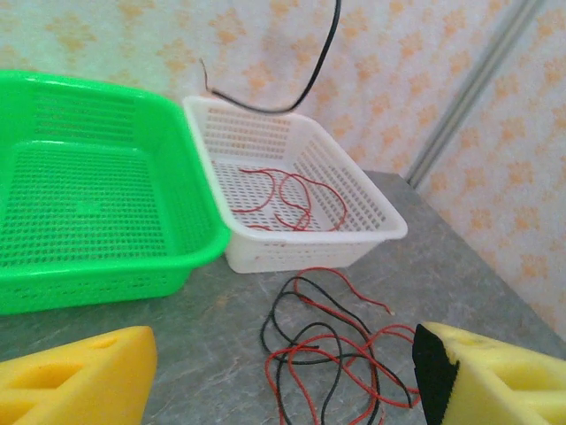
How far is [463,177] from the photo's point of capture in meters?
0.806

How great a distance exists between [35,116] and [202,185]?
0.292m

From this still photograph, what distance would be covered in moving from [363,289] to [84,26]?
0.542 metres

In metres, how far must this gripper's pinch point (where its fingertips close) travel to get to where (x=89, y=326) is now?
0.312

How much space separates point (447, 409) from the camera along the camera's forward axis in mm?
75

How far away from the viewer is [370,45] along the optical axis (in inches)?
25.44

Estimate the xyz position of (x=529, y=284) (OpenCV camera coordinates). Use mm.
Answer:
(493, 140, 678)

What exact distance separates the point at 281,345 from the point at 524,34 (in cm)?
77.3

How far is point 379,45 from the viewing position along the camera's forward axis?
651 millimetres

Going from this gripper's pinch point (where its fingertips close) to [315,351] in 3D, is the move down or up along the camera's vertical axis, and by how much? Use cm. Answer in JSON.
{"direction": "down", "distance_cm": 11.8}

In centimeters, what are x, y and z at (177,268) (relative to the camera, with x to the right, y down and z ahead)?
(-9.0, 4.9, 30.7)

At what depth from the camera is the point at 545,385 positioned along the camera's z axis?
6.5 cm

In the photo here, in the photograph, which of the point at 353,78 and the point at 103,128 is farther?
the point at 353,78

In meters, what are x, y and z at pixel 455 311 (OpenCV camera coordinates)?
(0.274, 0.152, 0.537)

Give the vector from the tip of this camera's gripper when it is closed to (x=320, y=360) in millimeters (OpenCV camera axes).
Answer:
(44, 123, 277)

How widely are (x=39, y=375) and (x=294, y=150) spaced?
2.119 feet

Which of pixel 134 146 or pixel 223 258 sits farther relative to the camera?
pixel 134 146

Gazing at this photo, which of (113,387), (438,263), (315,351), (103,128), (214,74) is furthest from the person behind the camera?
(438,263)

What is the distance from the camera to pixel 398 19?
63.0 cm

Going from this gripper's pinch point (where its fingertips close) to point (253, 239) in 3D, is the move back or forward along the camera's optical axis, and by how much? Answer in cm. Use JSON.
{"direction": "forward", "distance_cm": 26.3}

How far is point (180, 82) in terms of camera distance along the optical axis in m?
0.573

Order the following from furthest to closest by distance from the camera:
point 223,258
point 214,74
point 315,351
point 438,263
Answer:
1. point 438,263
2. point 214,74
3. point 223,258
4. point 315,351

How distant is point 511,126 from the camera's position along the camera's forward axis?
2.348 ft

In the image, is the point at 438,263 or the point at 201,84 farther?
the point at 438,263

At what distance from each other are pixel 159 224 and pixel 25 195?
0.163 m

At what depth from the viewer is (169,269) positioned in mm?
304

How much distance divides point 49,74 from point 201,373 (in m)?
0.462
